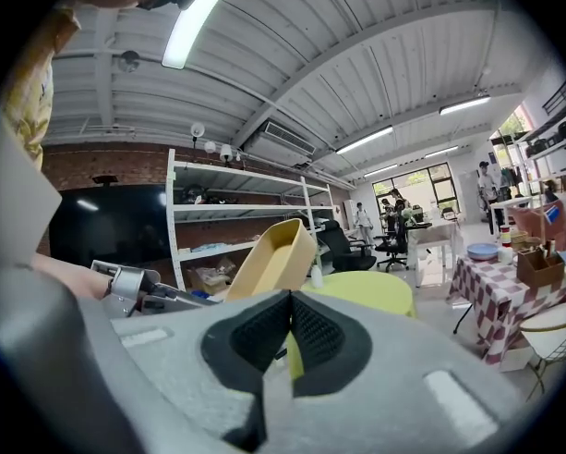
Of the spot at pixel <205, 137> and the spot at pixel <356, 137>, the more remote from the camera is the spot at pixel <356, 137>.
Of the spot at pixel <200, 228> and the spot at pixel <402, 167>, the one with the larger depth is the spot at pixel <402, 167>.
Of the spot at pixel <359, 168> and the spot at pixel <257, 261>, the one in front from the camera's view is the spot at pixel <257, 261>.
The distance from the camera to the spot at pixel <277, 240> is 0.28m.
